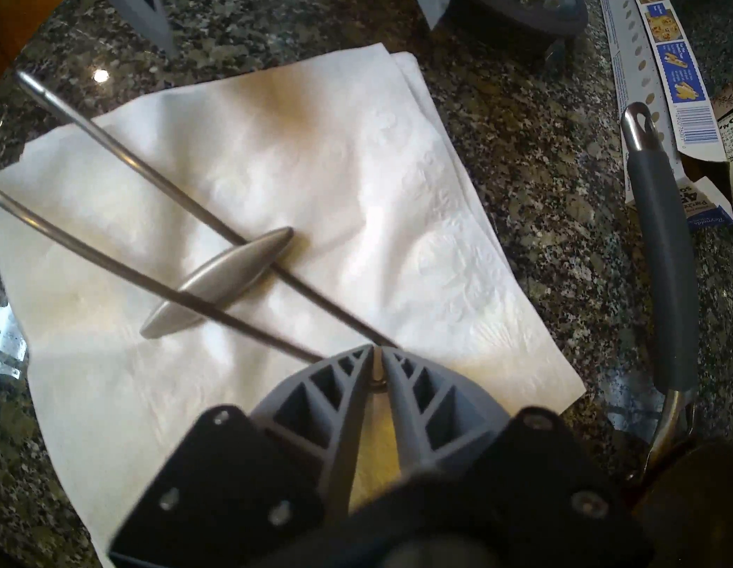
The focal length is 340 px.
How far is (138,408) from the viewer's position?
3.56 inches

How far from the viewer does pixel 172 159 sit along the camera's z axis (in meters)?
0.110

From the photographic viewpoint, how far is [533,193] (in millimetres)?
203

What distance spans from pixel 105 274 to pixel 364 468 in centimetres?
9.9

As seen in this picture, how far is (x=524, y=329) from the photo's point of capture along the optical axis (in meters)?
0.126

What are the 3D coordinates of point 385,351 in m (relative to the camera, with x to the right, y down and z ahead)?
(0.006, 0.021, 0.108)

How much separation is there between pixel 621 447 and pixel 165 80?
334 millimetres

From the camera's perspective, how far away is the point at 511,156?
0.675 ft

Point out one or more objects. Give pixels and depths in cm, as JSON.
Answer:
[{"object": "grey handle", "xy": [659, 254], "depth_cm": 14.3}]

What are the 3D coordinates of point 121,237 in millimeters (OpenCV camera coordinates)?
(-78, -14, 102)

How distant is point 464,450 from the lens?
0.238 feet

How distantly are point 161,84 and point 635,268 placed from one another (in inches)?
12.40

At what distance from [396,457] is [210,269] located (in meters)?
0.082

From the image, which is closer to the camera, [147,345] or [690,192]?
[147,345]

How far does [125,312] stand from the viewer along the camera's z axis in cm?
9.7

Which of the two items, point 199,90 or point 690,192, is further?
point 690,192

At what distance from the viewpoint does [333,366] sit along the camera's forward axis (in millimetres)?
98
